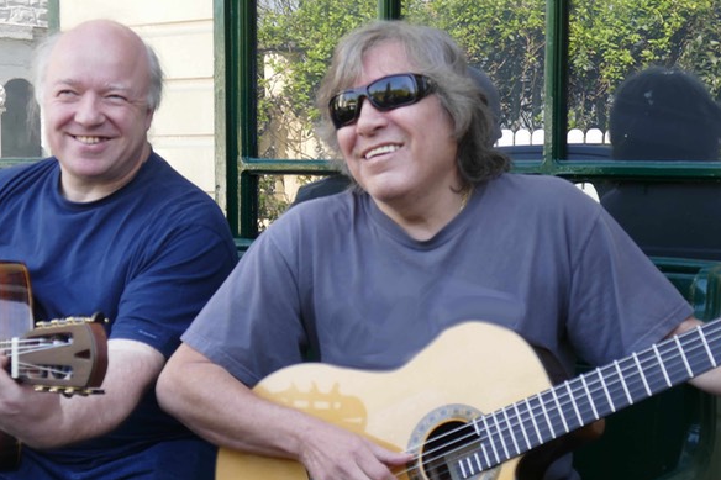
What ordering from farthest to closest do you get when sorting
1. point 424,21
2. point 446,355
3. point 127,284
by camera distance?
point 424,21, point 127,284, point 446,355

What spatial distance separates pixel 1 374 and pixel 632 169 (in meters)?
1.43

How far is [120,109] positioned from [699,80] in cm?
129

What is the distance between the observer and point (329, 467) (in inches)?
88.2

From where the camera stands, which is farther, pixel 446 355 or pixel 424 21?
pixel 424 21

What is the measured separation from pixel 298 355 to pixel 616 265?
0.67 metres

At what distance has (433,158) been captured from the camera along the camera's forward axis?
2.44 metres

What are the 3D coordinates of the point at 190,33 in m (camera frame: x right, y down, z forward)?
(-0.48, -0.59, 3.64)

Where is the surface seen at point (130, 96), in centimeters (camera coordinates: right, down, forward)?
(-52, -32, 290)

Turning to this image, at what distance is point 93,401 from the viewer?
2474 millimetres

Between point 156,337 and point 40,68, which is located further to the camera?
point 40,68

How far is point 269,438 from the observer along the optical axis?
2.33m

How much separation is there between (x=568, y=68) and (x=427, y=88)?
0.65 metres

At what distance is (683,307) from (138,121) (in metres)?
1.32

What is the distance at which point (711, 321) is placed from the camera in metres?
2.13

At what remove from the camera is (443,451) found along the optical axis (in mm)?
2211

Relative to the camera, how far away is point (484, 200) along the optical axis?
2.46 metres

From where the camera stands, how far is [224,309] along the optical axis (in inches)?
98.9

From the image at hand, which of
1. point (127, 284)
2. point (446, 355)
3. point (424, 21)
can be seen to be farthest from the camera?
point (424, 21)

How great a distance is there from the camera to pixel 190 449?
271cm

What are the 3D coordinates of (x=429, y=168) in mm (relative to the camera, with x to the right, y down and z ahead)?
(132, -138, 2436)

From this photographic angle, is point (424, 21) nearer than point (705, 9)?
No

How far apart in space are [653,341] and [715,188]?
62cm
